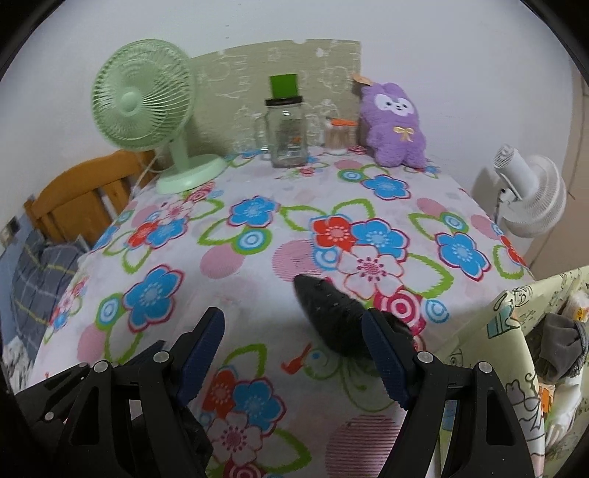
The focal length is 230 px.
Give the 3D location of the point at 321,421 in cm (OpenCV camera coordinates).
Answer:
(2.0, 11.7, 12.4)

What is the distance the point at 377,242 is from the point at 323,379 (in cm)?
16.3

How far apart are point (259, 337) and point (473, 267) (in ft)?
0.809

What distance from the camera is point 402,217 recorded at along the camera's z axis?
0.281 metres

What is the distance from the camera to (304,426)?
0.122 metres

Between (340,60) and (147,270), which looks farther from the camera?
(340,60)

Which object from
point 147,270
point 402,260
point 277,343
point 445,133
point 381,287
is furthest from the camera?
point 445,133

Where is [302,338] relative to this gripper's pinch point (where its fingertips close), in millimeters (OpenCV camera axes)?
(7, 33, 46)

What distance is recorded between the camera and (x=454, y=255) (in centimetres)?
22.0

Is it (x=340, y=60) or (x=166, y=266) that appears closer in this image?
(x=166, y=266)

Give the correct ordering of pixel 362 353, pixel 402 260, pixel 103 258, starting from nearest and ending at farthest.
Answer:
pixel 362 353
pixel 402 260
pixel 103 258

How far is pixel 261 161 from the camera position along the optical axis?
0.470 metres

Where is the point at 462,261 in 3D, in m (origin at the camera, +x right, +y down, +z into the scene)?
(0.199, 0.011, 0.212)

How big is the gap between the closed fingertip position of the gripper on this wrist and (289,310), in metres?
0.068

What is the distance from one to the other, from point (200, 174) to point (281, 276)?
31.9 cm

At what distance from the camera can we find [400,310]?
182mm

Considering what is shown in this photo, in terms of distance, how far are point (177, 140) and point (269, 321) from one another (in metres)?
0.418

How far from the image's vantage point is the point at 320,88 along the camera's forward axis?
16.75 inches

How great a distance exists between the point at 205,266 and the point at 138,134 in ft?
0.907

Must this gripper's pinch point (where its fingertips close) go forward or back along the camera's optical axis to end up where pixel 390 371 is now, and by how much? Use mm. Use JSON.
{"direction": "back", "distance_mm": 53}

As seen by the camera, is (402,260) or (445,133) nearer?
(402,260)

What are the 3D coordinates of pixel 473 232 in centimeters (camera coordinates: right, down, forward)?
(25.6, -2.8, 24.7)

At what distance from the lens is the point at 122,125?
0.259m

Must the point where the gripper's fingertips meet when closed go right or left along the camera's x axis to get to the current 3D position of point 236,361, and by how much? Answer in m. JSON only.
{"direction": "left", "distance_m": 0.046}

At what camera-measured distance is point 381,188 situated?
33.9 cm

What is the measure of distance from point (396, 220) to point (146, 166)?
60.6cm

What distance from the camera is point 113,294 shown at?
220mm
